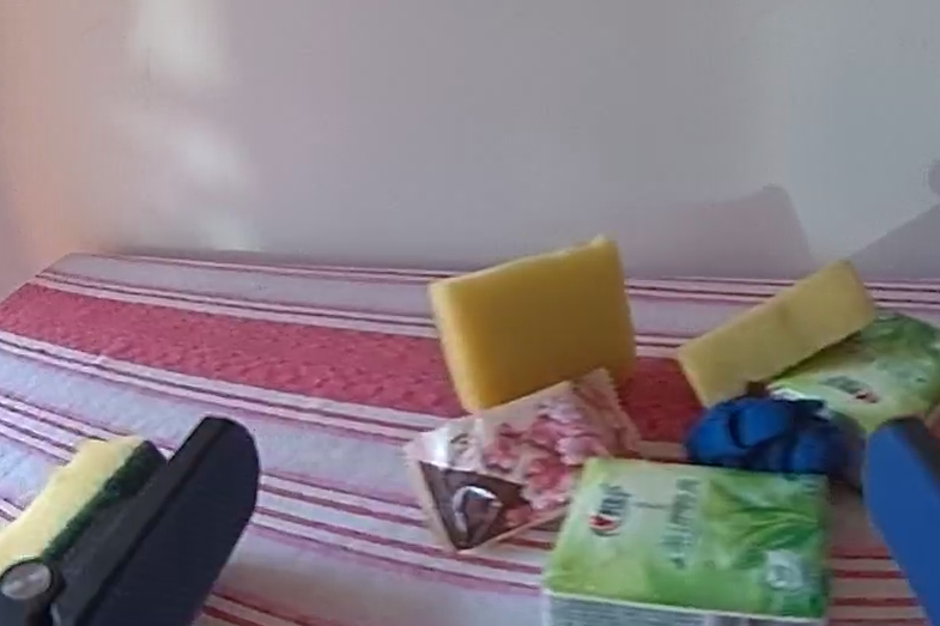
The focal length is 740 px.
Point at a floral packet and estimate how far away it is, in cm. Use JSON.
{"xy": [496, 474], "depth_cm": 21.6}
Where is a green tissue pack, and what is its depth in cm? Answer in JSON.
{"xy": [709, 560], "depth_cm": 16.6}
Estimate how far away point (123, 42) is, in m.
0.387
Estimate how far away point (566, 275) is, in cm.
25.8
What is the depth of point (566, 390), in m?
0.241
